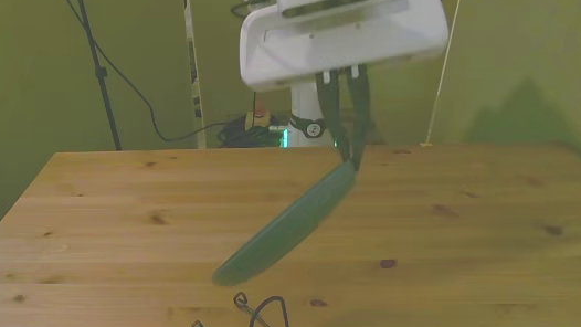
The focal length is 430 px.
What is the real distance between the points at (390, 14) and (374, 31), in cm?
2.0
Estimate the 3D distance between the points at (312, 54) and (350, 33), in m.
0.040
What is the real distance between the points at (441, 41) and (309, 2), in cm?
12.9
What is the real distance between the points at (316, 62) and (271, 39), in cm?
5.3
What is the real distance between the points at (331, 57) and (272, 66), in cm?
5.9
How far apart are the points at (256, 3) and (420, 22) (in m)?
0.158
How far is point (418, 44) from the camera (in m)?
0.397
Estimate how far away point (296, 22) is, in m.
0.428
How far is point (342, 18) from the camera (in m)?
0.411
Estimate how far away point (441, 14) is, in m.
0.381
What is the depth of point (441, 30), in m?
0.381
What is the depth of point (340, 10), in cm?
41.4
